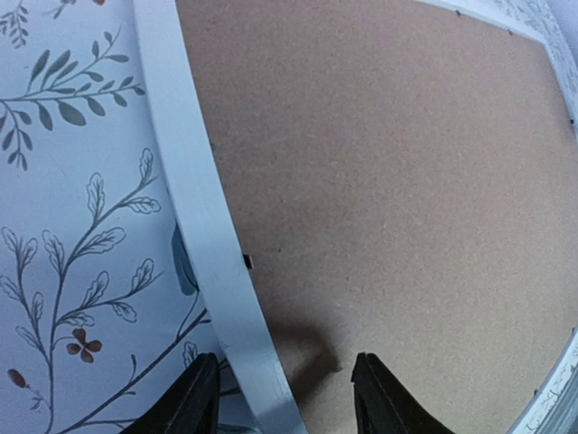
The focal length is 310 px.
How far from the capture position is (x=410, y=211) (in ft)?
0.411

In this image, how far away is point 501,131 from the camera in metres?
0.165

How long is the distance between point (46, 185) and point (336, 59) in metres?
0.124

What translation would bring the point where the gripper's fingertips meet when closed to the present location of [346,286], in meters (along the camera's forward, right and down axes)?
(0.017, 0.022, -0.025)

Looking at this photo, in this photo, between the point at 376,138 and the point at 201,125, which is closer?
the point at 201,125

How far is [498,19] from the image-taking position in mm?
198

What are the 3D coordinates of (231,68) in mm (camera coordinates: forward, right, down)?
(105, -20, -54)

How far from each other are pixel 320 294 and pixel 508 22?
1.066 feet

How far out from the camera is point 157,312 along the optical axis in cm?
9.2

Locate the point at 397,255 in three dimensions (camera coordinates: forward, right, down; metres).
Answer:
(0.120, 0.046, 0.017)

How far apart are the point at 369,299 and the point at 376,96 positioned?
0.087 meters

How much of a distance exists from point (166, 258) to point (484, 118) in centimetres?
18.8

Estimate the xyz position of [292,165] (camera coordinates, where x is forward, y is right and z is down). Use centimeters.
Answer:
(10.9, 0.2, -1.7)

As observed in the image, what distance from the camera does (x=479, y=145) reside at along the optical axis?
0.496 feet

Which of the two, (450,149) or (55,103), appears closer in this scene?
(55,103)

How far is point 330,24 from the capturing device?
123 millimetres

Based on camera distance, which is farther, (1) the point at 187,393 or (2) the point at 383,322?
(2) the point at 383,322

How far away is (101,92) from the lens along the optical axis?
0.297 feet

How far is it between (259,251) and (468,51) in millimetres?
190

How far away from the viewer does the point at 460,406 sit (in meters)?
0.128

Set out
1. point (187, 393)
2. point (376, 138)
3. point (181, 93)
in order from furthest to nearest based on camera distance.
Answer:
point (376, 138)
point (181, 93)
point (187, 393)

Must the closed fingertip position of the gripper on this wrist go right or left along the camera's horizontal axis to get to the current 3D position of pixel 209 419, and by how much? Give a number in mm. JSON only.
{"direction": "left", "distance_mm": 25}

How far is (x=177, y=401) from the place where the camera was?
63 mm

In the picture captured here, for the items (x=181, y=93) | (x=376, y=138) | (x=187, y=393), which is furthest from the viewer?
(x=376, y=138)

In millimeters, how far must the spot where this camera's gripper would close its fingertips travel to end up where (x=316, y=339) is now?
16

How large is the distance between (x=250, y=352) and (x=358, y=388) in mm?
39

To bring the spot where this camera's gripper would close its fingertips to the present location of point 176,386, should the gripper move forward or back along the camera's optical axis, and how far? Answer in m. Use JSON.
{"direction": "back", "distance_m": 0.024}
